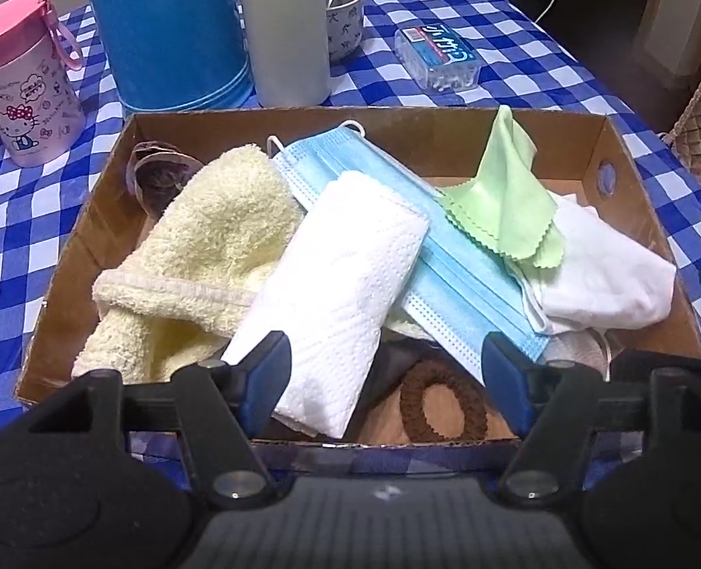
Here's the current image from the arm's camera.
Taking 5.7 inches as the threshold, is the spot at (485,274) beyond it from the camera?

yes

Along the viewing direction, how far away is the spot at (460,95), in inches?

Roughly 16.4 inches.

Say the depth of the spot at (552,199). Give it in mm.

I'd say 252 millimeters.

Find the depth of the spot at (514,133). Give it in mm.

It's about 287 millimeters away.

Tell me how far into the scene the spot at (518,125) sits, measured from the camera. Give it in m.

Roughly 0.290 meters.

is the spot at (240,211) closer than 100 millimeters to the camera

no

